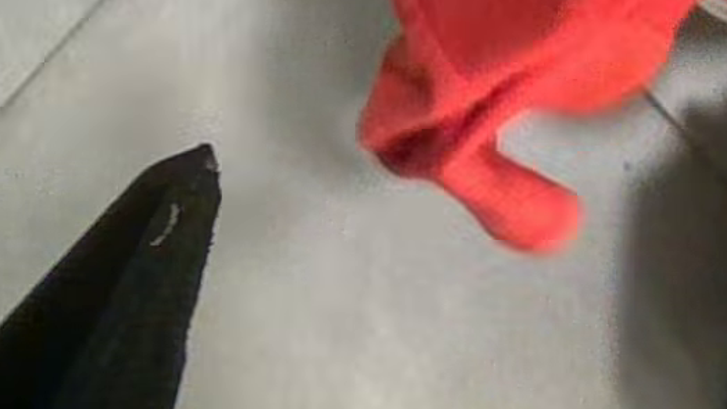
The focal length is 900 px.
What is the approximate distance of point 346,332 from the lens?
2.247 ft

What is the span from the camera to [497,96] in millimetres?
234

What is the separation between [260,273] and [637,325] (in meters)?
0.288

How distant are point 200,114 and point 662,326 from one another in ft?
1.245

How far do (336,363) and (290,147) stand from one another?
16.8cm

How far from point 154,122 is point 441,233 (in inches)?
8.76

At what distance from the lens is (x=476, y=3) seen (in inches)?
8.99

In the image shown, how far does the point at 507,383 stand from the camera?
0.688m

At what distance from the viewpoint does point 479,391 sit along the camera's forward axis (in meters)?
0.690

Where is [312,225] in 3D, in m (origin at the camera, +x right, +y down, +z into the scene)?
(-0.035, 0.015, 0.673)

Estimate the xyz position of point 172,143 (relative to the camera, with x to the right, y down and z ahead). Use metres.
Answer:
(-0.134, -0.044, 0.662)

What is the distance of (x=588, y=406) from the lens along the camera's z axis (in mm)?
686

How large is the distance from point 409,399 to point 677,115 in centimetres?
29.3

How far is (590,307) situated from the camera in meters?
0.672

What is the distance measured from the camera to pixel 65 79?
660 millimetres

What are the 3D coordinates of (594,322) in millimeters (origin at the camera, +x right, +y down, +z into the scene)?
(178, 90, 674)

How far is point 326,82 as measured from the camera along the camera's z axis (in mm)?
654
